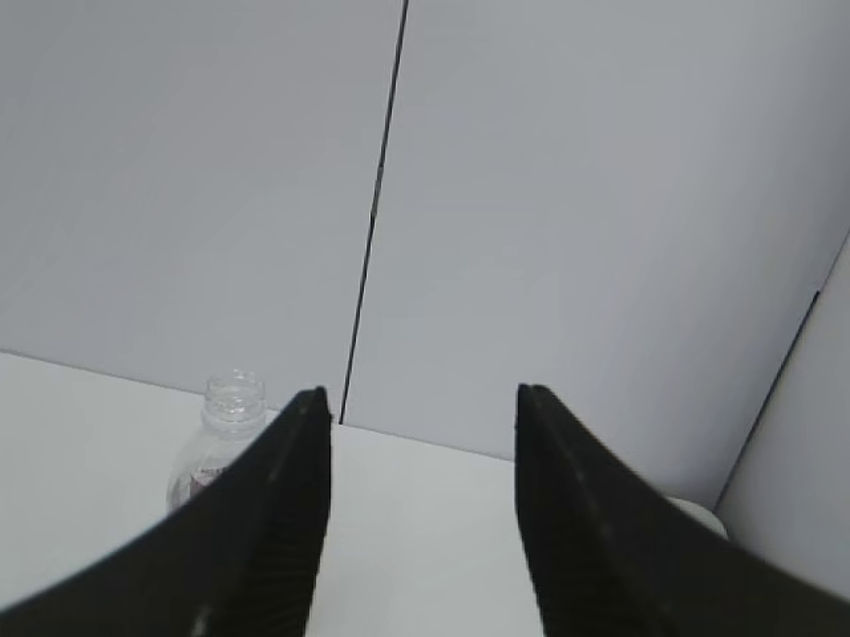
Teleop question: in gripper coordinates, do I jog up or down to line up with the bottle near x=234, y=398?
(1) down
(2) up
(1)
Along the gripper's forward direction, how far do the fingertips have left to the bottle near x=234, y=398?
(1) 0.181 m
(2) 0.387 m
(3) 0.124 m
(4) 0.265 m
(1)
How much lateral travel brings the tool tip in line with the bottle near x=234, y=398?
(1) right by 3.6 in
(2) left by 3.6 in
(2)
